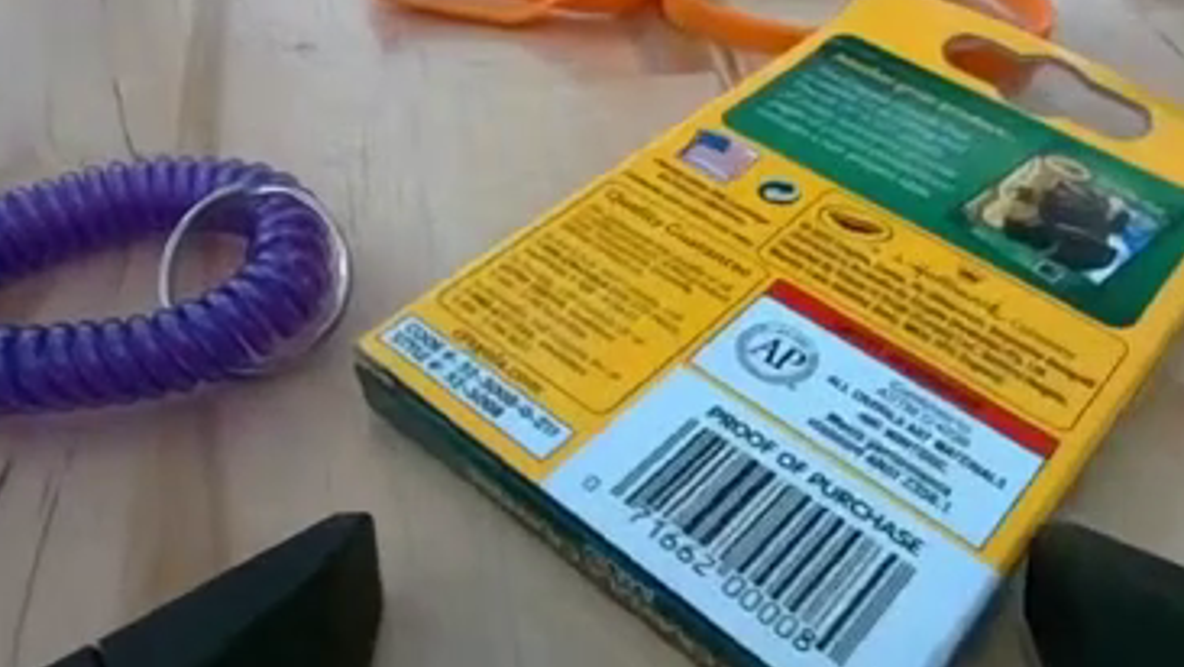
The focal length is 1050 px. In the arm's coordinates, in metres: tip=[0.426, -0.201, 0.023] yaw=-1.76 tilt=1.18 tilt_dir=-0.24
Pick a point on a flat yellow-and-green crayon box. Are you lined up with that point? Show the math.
Flat yellow-and-green crayon box: pixel (833, 429)
Spot straight below the gripper: (708, 586)
Offset right in the image ≈ 0.014 m
Offset up in the image ≈ 0.016 m
Image right, in the arm's axes = (cos(yaw), sin(yaw)) = (cos(-1.76), sin(-1.76)) = (-0.188, -0.982)
Image up, in the arm's axes = (-sin(yaw), cos(yaw)) = (0.982, -0.188)
Move = offset right × image right + offset up × image up = 0.014 × (-0.188, -0.982) + 0.016 × (0.982, -0.188) = (0.013, -0.017) m
New position = tip + move = (0.426, -0.201) + (0.013, -0.017) = (0.439, -0.218) m
Length of the move = √(0.013² + (-0.017)²) = 0.021 m
Lined up (within 0.02 m)? 0.021 ≥ 0.02, so no
